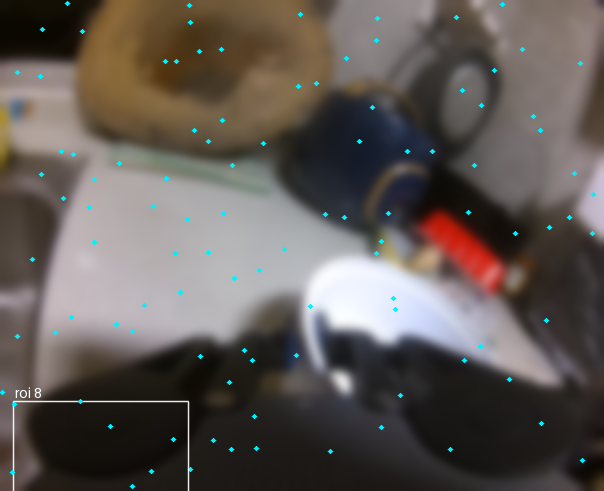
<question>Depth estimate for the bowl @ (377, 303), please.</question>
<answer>203 millimeters</answer>
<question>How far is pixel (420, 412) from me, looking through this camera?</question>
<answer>53 millimeters</answer>
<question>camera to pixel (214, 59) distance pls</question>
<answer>317 millimeters</answer>
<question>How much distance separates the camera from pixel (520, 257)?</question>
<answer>529 millimeters</answer>
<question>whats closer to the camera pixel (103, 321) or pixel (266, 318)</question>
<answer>pixel (103, 321)</answer>
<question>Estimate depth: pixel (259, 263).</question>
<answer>267 millimeters</answer>
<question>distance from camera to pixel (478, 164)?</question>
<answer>684 millimeters</answer>
